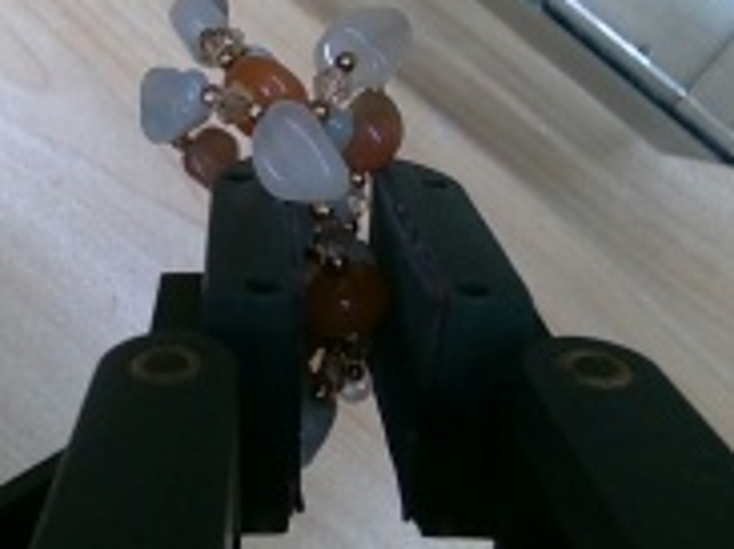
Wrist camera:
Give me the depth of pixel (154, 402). About 67 mm
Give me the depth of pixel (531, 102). About 190 mm
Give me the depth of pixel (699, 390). About 203 mm
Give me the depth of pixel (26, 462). About 200 mm
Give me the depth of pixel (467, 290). About 79 mm
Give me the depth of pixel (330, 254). About 94 mm
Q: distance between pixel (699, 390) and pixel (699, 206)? About 41 mm
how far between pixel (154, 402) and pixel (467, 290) About 29 mm
